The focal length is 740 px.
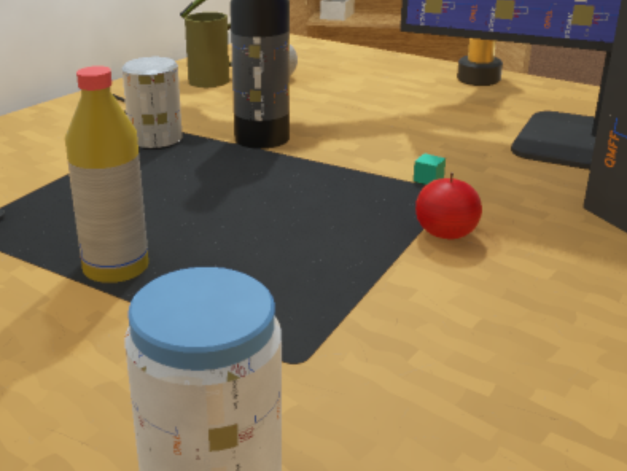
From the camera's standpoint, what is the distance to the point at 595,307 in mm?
680

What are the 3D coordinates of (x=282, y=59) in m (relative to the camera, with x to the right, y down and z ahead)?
(-0.041, -0.225, 0.937)

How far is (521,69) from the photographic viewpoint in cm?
195.7

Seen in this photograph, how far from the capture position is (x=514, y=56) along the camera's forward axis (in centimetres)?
199.0

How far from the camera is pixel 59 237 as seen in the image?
0.76 meters

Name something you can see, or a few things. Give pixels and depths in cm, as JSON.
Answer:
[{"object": "jar", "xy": [207, 404], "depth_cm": 38.9}, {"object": "mug", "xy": [207, 50], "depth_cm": 118.3}]

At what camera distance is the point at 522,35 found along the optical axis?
974 mm

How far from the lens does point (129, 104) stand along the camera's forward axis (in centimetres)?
94.9

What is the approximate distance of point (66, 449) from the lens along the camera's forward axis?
50.7 centimetres

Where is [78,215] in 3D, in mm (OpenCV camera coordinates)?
(-216, -19, 664)

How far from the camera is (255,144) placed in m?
0.98
